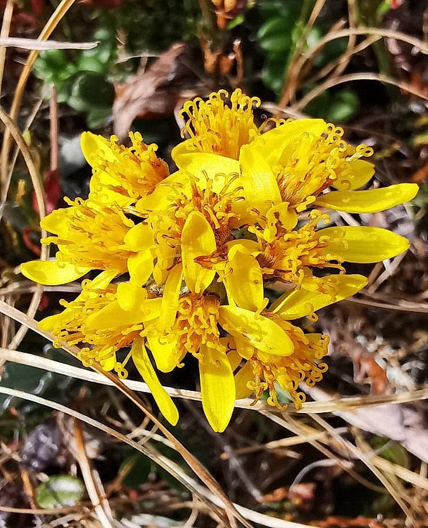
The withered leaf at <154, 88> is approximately 0.010 m in width.
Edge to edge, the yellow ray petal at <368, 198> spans 0.003 m.
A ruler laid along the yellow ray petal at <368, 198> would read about 0.016 m.
